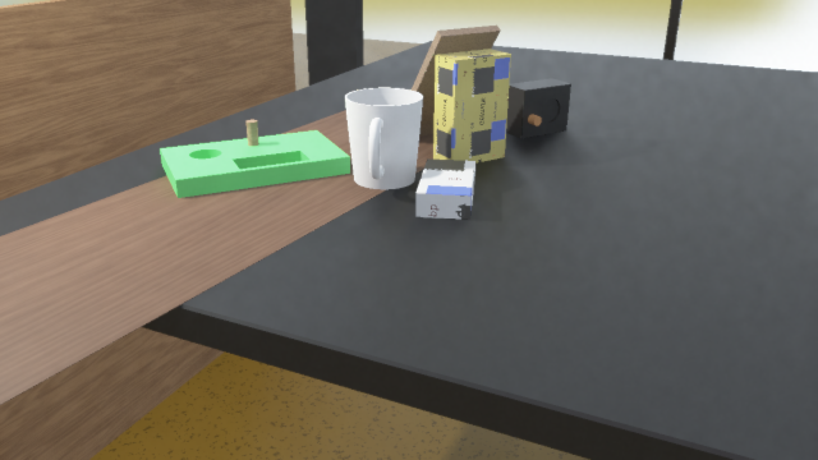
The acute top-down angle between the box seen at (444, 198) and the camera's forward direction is 7°.
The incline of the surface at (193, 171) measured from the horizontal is 2°.
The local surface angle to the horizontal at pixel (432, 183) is 0°.
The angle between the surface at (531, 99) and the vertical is 0°.
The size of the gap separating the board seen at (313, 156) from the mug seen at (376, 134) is 7 millimeters.
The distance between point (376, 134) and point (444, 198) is 85 millimeters.
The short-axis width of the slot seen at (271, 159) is 34 millimeters.
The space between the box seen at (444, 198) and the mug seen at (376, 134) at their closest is 10 millimeters.
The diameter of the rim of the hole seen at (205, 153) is 32 millimeters.
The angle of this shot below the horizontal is 24°.
